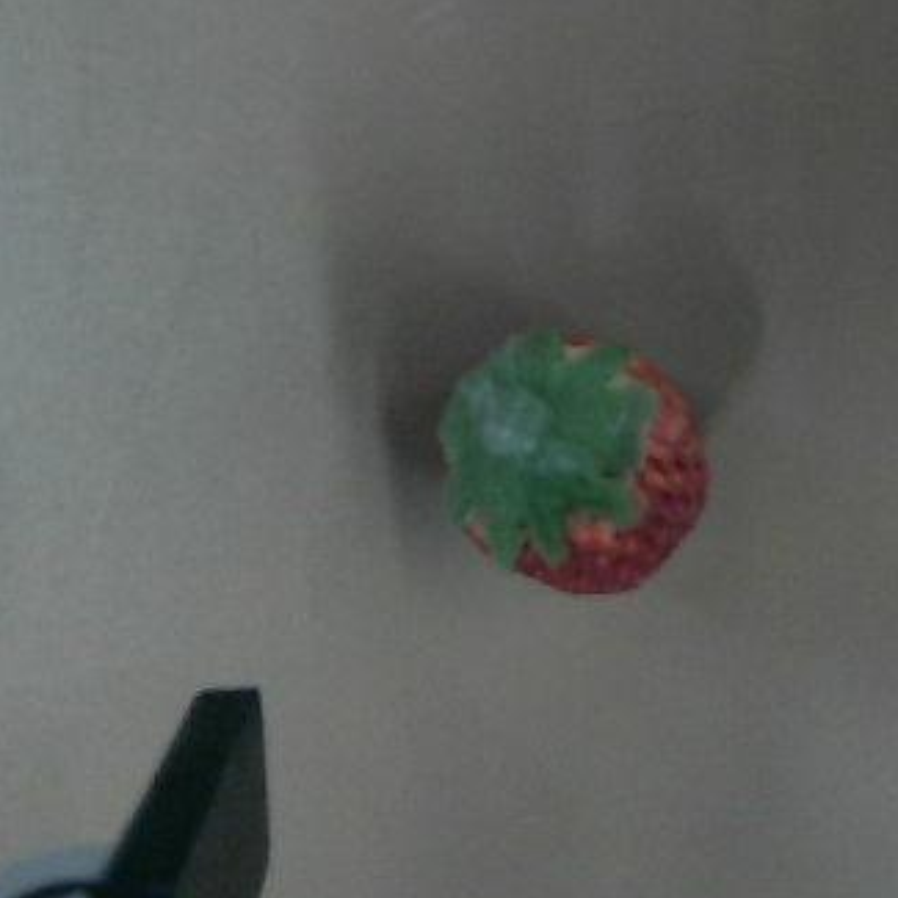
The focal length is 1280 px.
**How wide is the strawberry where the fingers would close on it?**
Measured across, the strawberry comes to 3.2 cm.

